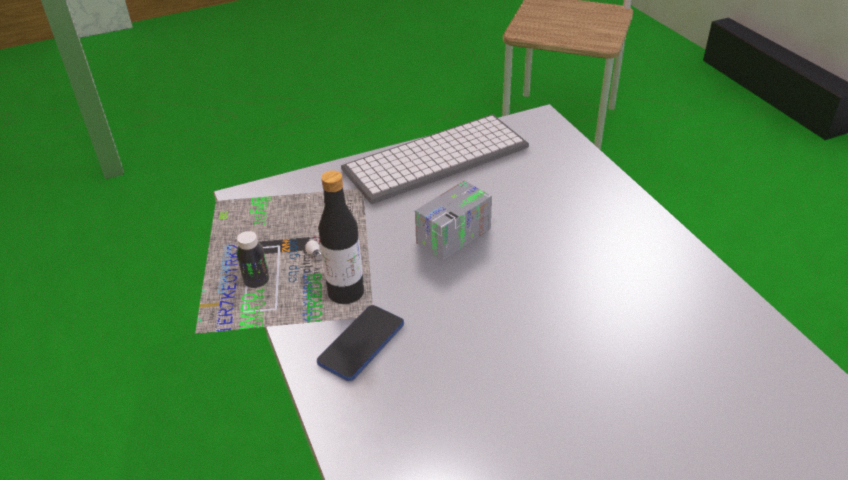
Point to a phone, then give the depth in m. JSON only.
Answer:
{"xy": [360, 342], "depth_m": 1.176}

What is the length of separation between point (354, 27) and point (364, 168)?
2751 millimetres

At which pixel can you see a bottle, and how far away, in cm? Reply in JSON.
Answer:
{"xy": [252, 260], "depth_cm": 124.6}

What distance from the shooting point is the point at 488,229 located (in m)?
1.381

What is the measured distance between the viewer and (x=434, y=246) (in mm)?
1321

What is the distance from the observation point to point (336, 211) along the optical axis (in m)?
1.145

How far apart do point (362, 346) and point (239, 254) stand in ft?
0.842

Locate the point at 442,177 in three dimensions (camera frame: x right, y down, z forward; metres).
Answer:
(0.036, -0.121, 1.501)

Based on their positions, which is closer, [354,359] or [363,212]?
[354,359]

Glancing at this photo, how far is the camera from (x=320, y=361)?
3.770ft

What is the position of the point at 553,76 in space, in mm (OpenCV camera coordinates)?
(603, -761, 3622)

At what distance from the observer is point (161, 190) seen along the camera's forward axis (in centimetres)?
301.5

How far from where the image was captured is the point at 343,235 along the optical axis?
1161mm

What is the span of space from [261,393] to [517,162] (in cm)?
113.6

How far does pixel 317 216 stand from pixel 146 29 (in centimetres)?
316.0

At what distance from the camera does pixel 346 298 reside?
1242mm

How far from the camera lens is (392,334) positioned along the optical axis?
1188 mm

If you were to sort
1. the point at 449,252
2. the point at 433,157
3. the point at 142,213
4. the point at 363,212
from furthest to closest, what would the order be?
the point at 142,213 → the point at 433,157 → the point at 363,212 → the point at 449,252

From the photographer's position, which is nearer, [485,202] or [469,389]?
[469,389]
